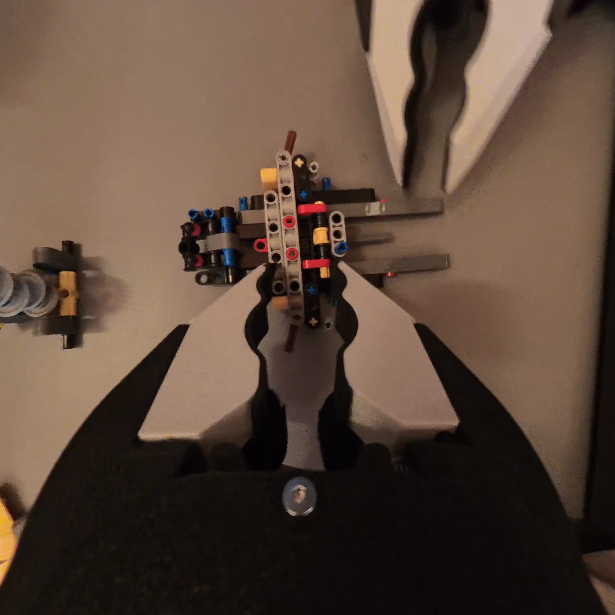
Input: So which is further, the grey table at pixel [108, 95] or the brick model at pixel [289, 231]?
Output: the grey table
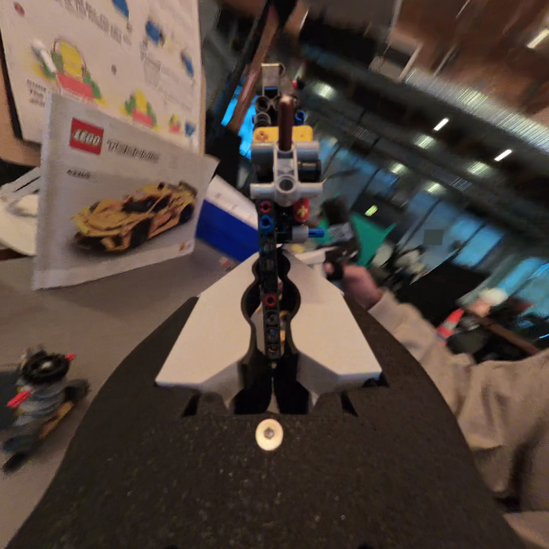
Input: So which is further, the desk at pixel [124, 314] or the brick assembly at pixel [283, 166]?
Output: the desk
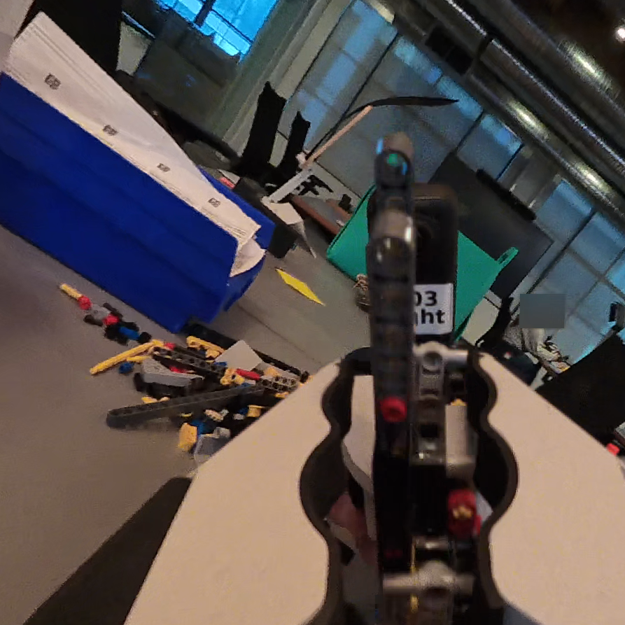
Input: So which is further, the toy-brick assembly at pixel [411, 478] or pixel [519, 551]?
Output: the toy-brick assembly at pixel [411, 478]
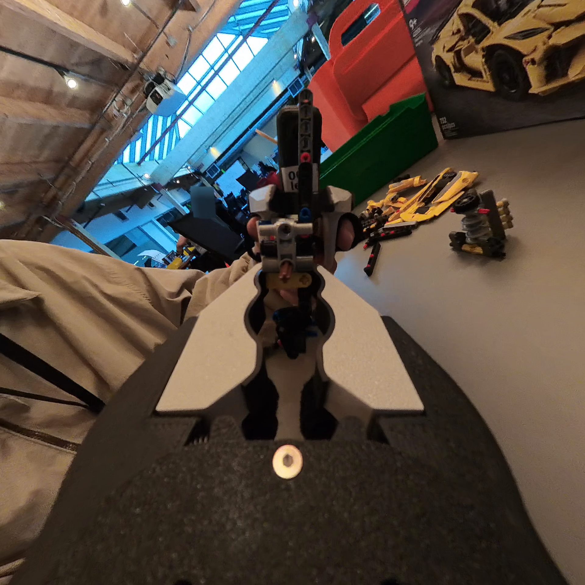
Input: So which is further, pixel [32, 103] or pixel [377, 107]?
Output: pixel [32, 103]
